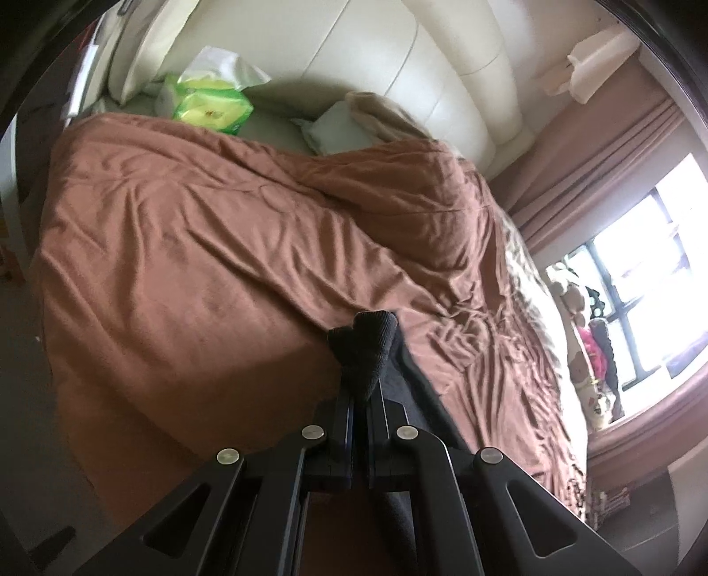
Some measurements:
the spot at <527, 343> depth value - 76 centimetres.
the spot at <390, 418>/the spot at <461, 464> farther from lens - The spot at <390, 418>.
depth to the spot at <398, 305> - 37 centimetres.
